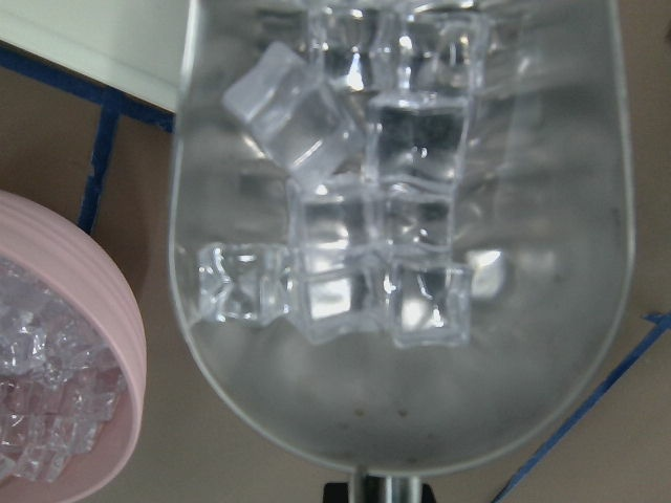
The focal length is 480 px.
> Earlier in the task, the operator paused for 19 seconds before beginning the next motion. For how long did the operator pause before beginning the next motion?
The operator paused for 19 seconds.
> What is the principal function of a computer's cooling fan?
Removing excess heat.
> Find the real distance, not the image one, between point (x=157, y=417) and the scoop near (x=399, y=419).
27.9 cm
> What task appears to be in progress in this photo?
Transferring clear cubes with a scoop.
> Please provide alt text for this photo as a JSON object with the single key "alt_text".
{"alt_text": "A scoop holding clear cubes beside a pink container of similar cubes, above a brown surface marked with blue lines."}
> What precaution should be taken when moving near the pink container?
Avoid bumping its rim.
